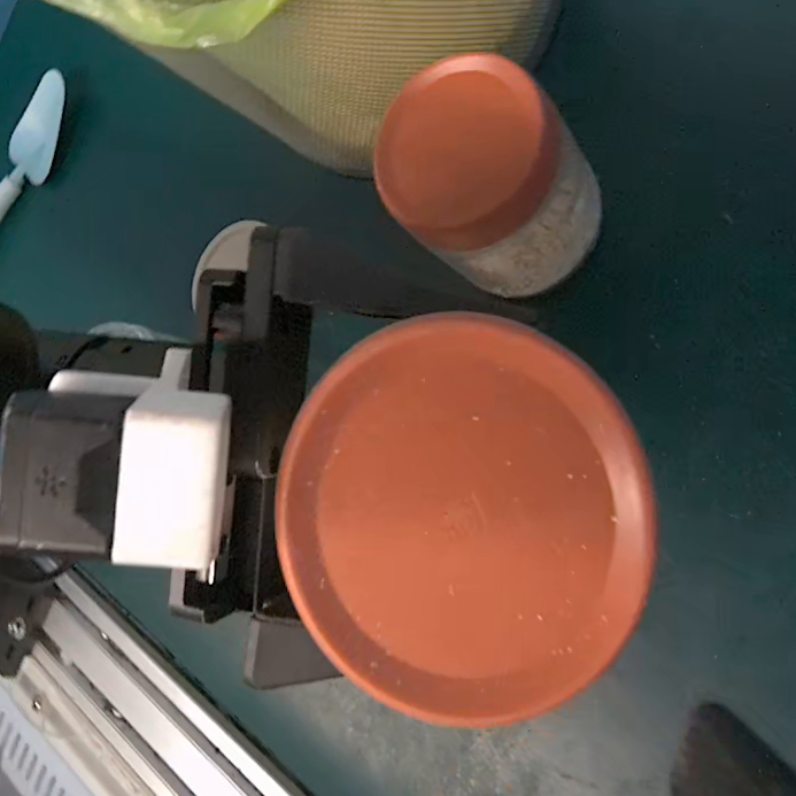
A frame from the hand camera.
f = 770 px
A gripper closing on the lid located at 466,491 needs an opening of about eight centimetres.
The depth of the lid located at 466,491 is sixteen centimetres.
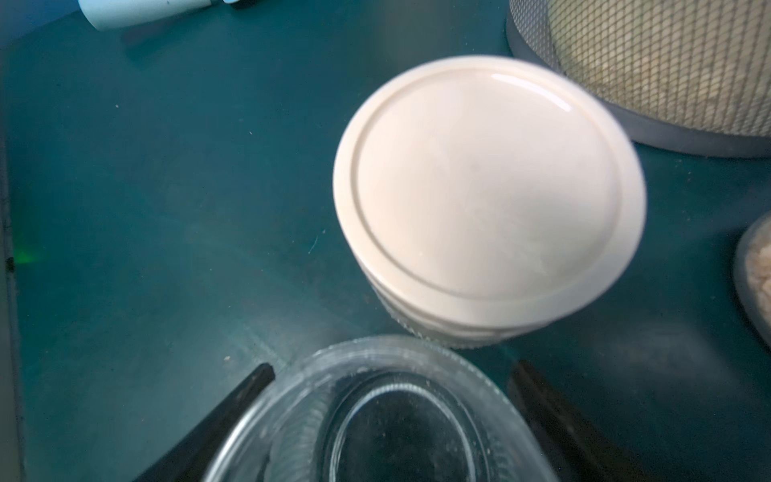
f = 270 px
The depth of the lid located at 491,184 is eight centimetres.
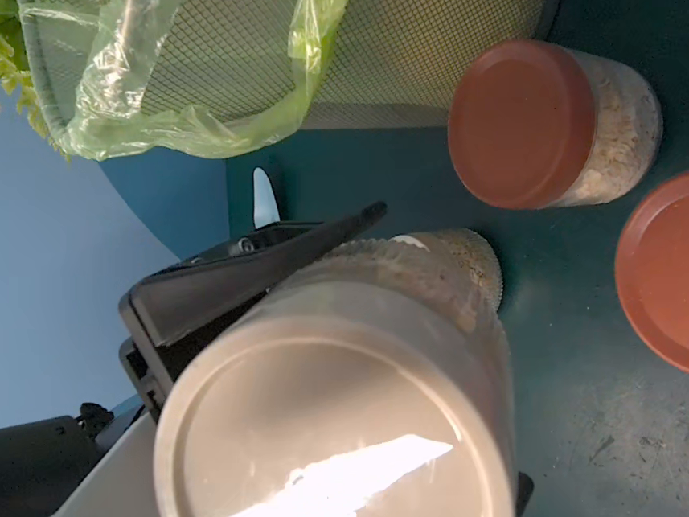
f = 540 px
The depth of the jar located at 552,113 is twenty-six centimetres.
